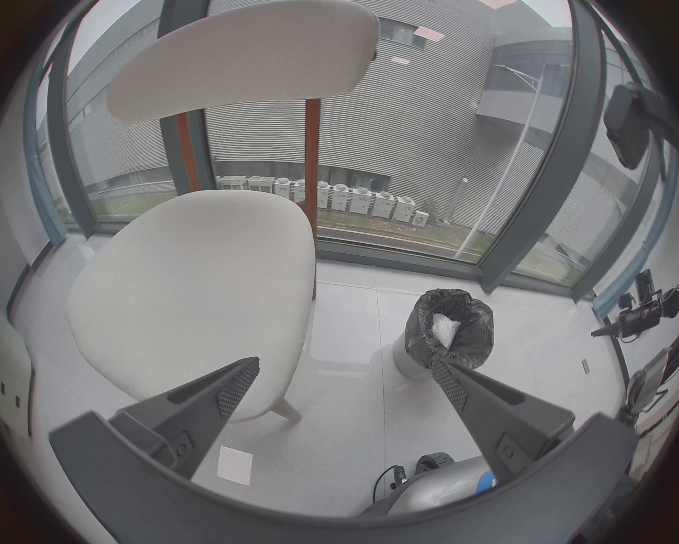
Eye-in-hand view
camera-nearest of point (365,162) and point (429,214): point (365,162)
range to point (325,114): 19.8 inches
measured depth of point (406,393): 19.7 inches
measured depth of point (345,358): 22.2 inches
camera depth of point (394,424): 17.1 inches
